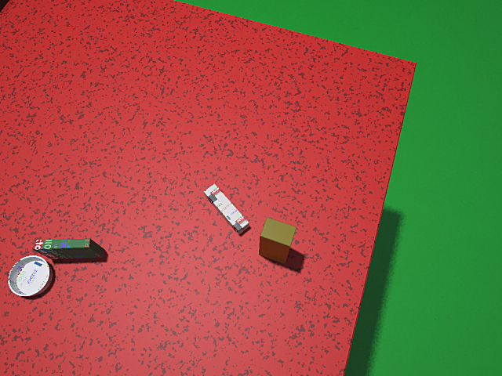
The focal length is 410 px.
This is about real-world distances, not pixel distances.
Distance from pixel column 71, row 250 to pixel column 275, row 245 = 0.26 m
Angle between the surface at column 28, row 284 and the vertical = 90°
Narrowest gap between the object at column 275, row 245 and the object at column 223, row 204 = 0.03 m
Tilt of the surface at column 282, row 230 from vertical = 90°
